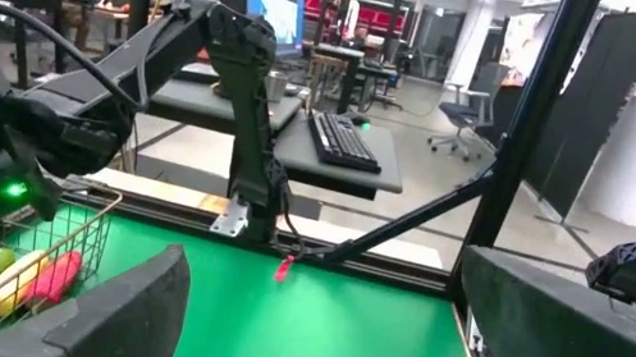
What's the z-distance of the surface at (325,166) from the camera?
102.0 cm.
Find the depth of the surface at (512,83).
461.5 cm.
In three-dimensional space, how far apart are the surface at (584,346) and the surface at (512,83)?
509.0 cm.
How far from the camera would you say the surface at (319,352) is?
53.1 cm.
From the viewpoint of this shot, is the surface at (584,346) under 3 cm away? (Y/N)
N.
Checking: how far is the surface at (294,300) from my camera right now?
61.7 cm.
